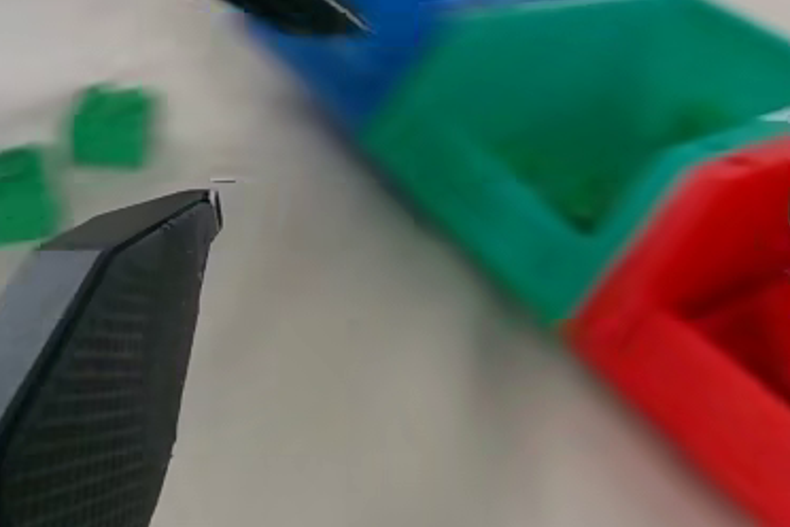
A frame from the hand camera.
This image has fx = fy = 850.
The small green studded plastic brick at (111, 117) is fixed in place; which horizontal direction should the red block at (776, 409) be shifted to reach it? left
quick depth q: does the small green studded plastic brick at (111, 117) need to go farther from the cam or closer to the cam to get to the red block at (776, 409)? closer
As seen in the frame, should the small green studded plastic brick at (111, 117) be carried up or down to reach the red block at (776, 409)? down
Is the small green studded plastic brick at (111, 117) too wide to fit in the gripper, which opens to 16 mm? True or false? true
